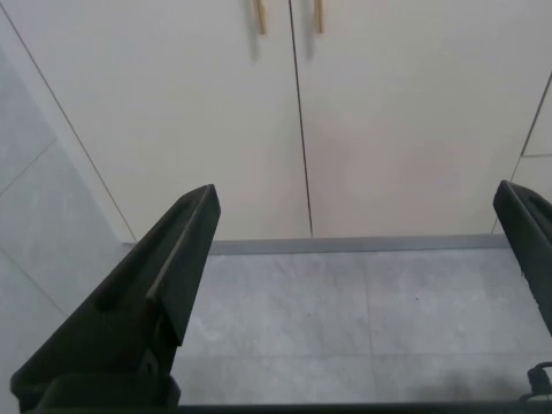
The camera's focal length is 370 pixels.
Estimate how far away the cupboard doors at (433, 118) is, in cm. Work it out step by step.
True size ≈ 41.1 cm
Edges: (304, 118), (533, 118)
Size in the image = 533 - 304 = 229 px
Distance from the camera = focal length * true size / size in the image = 370 * 41.1 / 229 = 66.4 cm
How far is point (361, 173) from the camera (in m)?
0.74
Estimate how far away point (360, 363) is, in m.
0.77
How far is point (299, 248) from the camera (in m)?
0.97
